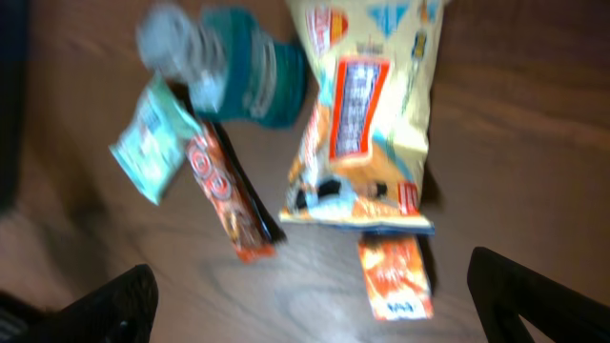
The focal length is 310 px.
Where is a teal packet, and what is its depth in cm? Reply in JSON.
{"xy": [147, 151], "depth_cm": 32.9}
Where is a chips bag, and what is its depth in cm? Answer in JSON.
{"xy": [369, 38], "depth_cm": 21.9}
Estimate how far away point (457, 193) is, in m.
0.275
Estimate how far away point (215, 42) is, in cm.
16.2
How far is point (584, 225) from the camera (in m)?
0.251
